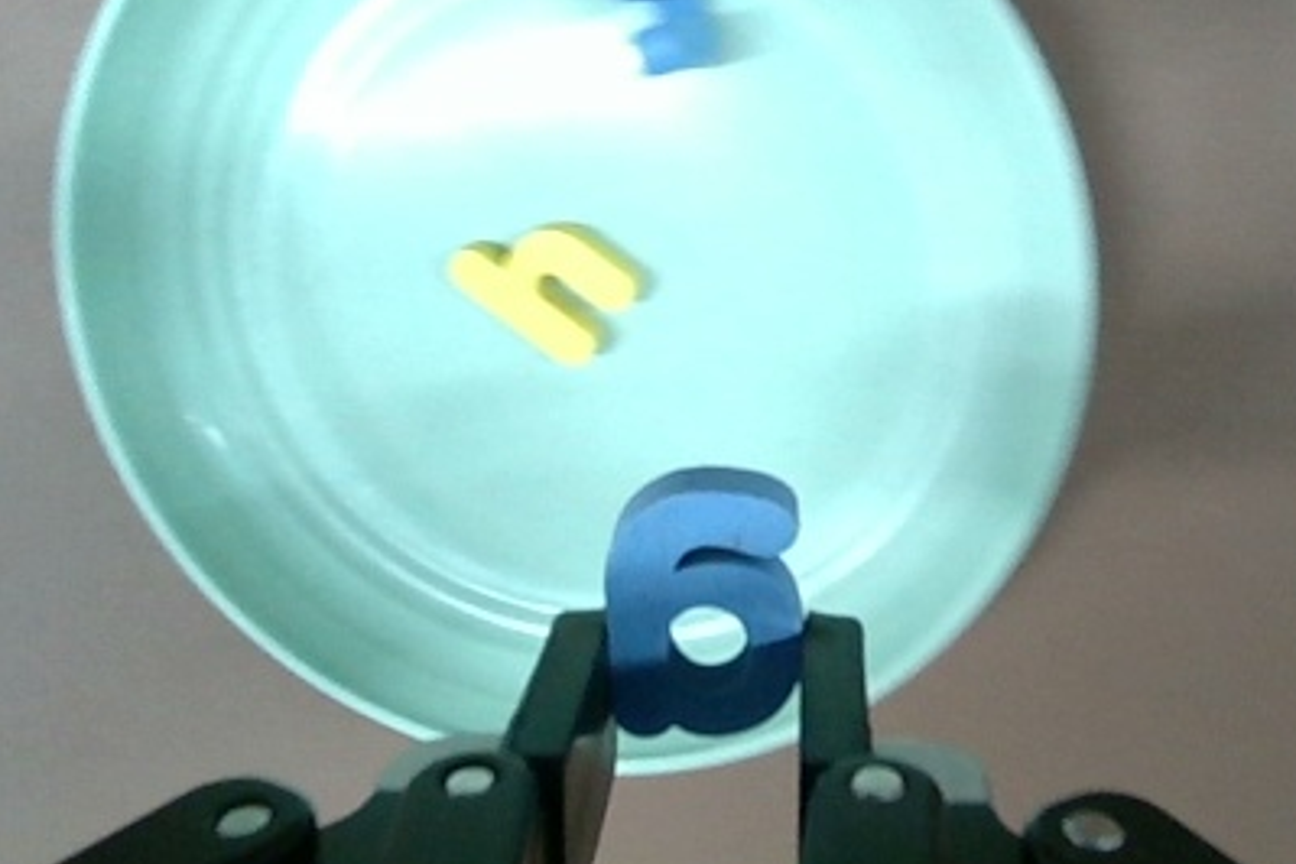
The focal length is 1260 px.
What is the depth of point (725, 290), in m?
0.253
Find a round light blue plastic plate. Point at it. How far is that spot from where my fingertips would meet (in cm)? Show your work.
Where the fingertips would meet: at (704, 727), depth ≈ 16.4 cm
Round light blue plastic plate: at (358, 66), depth ≈ 25.2 cm
Ahead = object depth − fingertip depth = 25.2 − 16.4 = 8.8 cm
Right of the fingertips ≈ -7.5 cm
Down from the fingertips ≈ -9.9 cm
Distance = √(ahead² + right² + down²) = √(8.8² + (-7.5)² + (-9.9)²) = 15.2 cm
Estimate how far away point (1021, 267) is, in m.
0.232
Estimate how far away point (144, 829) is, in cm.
10.9
